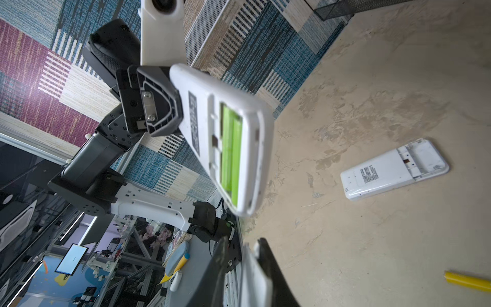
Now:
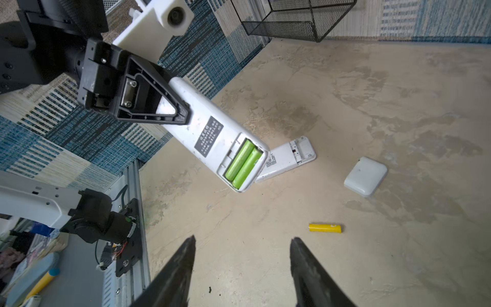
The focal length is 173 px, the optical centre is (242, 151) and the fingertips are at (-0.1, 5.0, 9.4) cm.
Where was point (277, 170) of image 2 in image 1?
[380, 186]
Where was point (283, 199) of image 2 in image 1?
[393, 226]
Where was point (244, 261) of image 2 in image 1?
[344, 295]
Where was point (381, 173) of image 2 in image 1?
out of view
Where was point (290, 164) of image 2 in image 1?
[401, 179]
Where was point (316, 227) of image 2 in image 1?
[460, 279]
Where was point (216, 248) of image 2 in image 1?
[309, 270]
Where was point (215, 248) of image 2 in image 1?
[308, 270]
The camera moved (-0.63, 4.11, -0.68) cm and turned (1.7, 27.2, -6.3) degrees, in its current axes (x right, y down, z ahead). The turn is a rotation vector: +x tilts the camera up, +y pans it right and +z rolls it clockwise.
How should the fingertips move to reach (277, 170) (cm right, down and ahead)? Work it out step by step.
Match in image 1: (380, 186)
Lens distortion: small
Corrected for the turn = (380, 186) rotated by (-1.7, -27.2, 6.3) degrees = (274, 192)
Parallax in y = 192 - 170 = 22 px
Pixels from centre = 192 - 151 = 41 px
Depth = (focal length · move down - pixels from centre · move ahead) / parallax = (173 · 4.11 - 41 · (-0.68)) / 22 = (711.03 - (-27.88)) / 22 = 738.91 / 22 = 33.6 cm
Right of the camera ≈ 6.6 cm
Down from the camera ≈ 3.4 cm
From the fingertips = (right, down, depth) - fingertips = (6.6, 3.4, 33.6) - (-0.1, 5.0, 9.4) = (6.7, -1.6, 24.2) cm
If I closed now, would that point be between the fingertips? no
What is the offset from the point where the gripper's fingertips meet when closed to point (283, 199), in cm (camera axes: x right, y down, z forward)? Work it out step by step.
Match in image 1: (393, 226)
Lens distortion: small
Corrected for the turn = (393, 226) rotated by (-1.7, -27.2, 6.3) degrees = (279, 224)
Parallax in y = 224 - 199 = 25 px
Pixels from centre = 224 - 151 = 73 px
Depth = (focal length · move down - pixels from centre · move ahead) / parallax = (173 · 4.11 - 73 · (-0.68)) / 25 = (711.03 - (-49.64)) / 25 = 760.67 / 25 = 30.4 cm
Right of the camera ≈ 7.1 cm
Down from the camera ≈ 7.9 cm
From the fingertips = (right, down, depth) - fingertips = (7.1, 7.9, 30.4) - (-0.1, 5.0, 9.4) = (7.2, 2.9, 21.0) cm
If I closed now, would that point be between the fingertips? no
